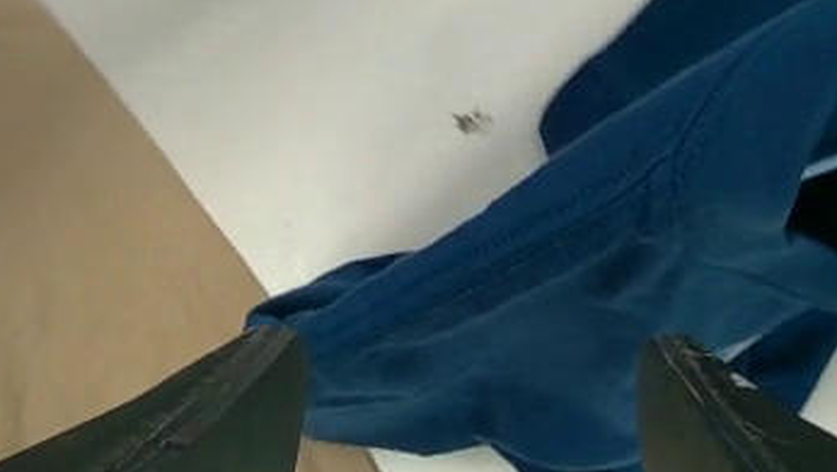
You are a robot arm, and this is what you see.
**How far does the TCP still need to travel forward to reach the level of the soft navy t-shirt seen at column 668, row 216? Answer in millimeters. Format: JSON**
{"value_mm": 47}

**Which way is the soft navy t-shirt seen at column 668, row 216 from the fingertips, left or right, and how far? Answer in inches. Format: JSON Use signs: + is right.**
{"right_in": 1.6}

